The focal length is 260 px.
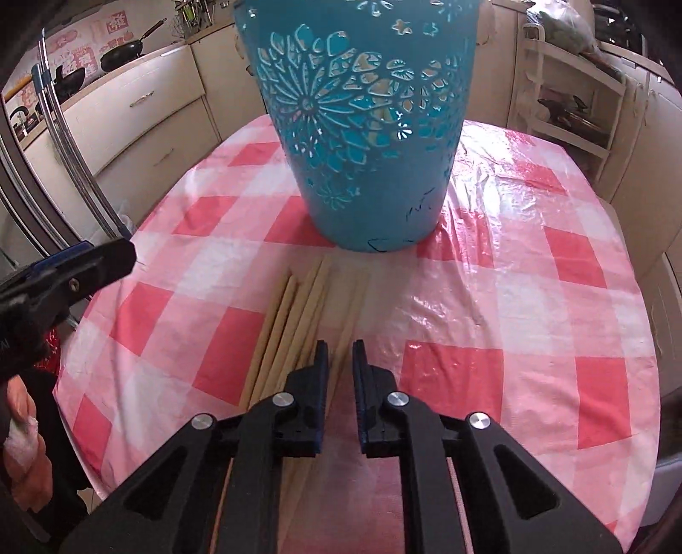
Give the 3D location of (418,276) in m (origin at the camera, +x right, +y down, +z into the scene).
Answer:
(0.047, -0.005, 0.154)

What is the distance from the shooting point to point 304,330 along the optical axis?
0.141 meters

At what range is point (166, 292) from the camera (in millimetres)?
171

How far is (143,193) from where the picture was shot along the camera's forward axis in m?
0.888

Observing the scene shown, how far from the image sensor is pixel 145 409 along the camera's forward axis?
116 millimetres

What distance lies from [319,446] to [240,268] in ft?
0.457

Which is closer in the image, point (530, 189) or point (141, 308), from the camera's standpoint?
point (141, 308)

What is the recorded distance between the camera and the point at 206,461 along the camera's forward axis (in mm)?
51

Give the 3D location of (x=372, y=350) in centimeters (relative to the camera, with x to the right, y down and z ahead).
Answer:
(1.6, 3.4, 13.1)

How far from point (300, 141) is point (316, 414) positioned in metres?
0.117

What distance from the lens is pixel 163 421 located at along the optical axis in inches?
4.44

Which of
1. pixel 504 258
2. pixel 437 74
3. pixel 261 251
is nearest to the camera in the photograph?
pixel 437 74

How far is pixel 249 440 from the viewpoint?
0.058m

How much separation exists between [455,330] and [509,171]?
0.197 metres

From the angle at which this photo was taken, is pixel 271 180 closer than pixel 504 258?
No

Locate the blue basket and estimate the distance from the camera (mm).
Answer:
(362,141), 101 mm

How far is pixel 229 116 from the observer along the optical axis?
111.0 cm

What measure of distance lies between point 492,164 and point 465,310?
18.6 cm

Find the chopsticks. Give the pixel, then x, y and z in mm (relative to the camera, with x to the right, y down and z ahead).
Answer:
(299, 315), at (-24, 17, 147)

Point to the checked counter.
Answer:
[533, 298]
